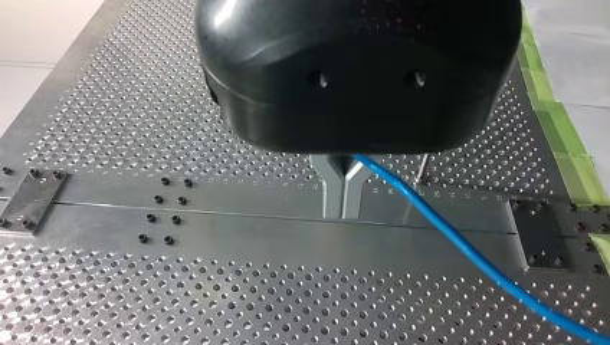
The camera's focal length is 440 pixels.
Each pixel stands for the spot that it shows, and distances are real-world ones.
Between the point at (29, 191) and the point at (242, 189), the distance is 10.5 in.
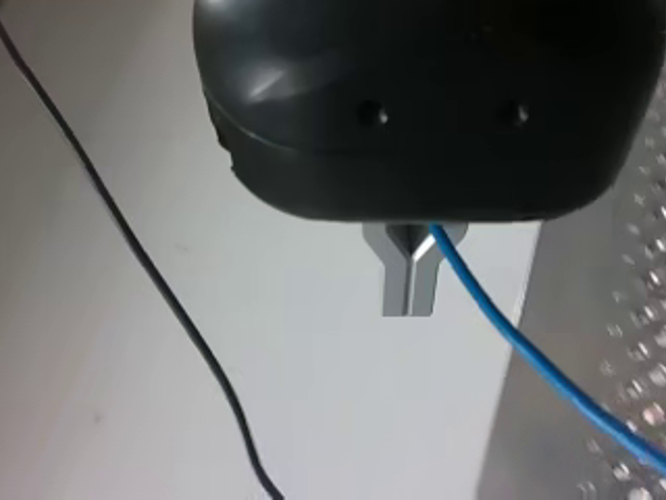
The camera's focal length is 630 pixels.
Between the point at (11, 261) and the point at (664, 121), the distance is 55.6 in.
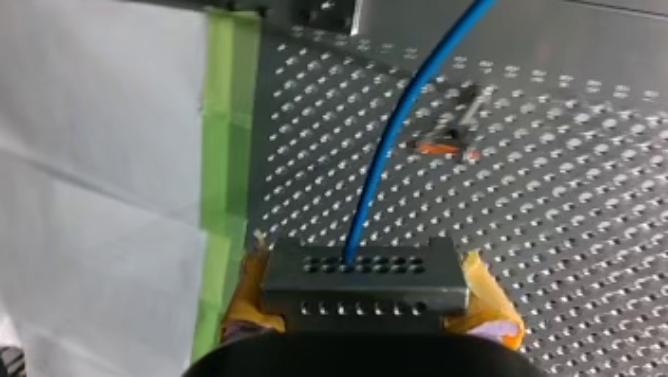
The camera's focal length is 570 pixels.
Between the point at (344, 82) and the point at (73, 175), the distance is 13.0 in.
